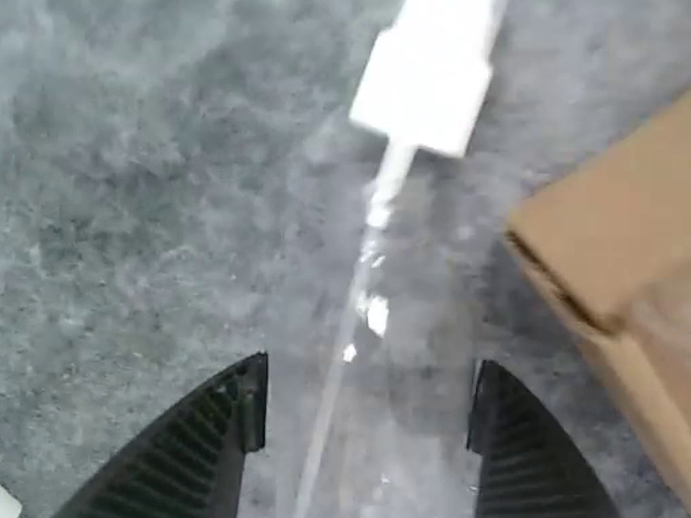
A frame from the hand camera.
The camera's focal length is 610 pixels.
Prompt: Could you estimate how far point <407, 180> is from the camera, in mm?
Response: 145 mm.

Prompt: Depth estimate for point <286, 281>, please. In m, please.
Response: 0.152 m.

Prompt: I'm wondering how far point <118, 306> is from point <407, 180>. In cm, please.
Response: 7.8 cm.

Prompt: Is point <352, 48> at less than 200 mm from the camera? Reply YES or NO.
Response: YES.

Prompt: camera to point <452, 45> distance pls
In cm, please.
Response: 13.4 cm.

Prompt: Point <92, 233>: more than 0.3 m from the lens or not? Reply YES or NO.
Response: NO.

